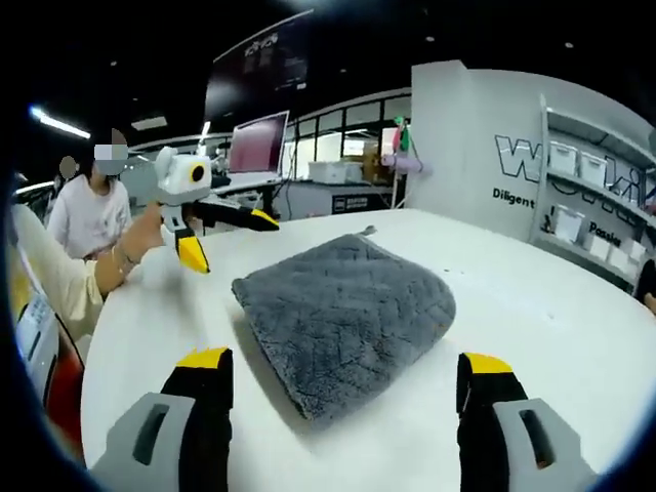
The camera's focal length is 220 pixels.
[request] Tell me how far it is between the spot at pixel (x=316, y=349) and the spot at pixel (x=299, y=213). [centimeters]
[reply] About 266.0cm apart.
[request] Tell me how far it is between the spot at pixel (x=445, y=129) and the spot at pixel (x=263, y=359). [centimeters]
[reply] About 281.1cm apart.
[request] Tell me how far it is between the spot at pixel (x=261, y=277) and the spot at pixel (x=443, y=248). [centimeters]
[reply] About 45.0cm apart.
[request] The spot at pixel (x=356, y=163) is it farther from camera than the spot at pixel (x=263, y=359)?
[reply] Yes.
